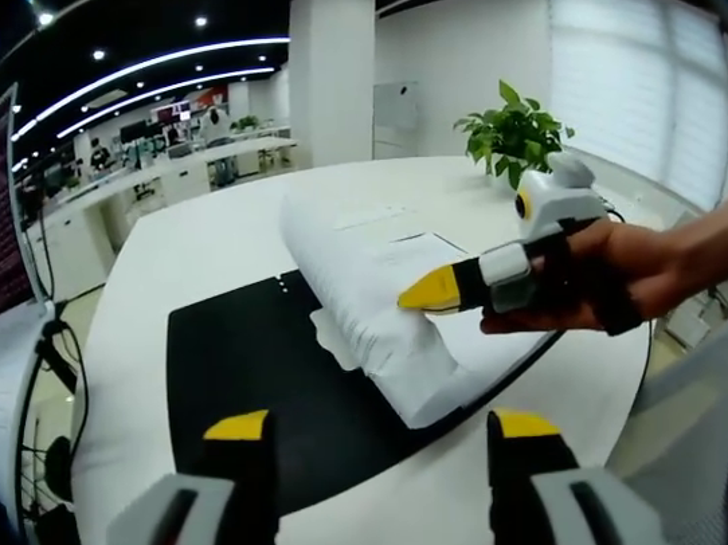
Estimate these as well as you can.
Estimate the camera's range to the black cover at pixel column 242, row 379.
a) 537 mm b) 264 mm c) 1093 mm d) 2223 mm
b
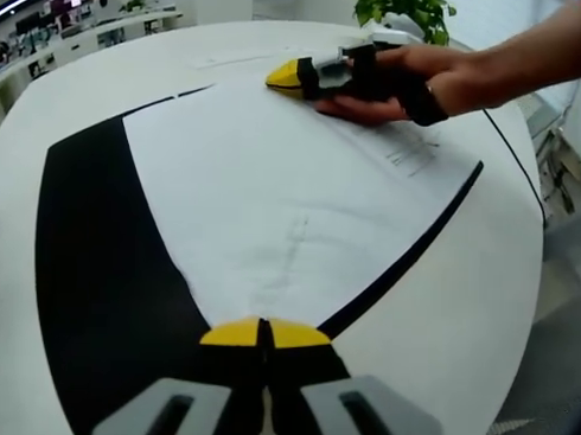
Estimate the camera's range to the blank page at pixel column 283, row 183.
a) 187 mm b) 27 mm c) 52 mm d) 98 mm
a
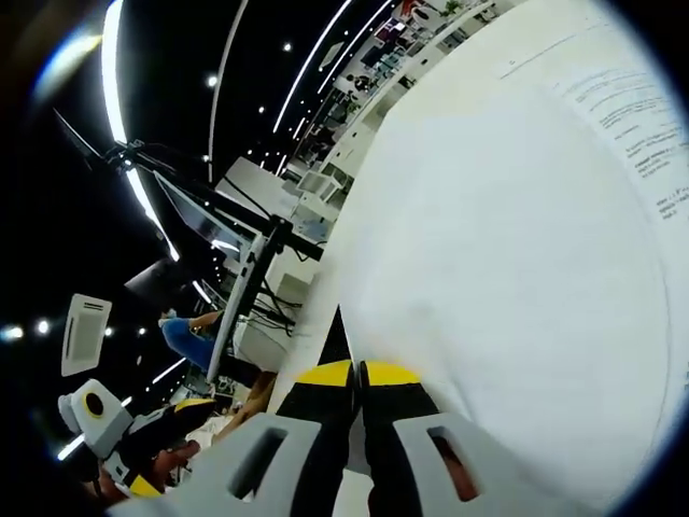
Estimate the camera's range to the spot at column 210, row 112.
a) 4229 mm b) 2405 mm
b
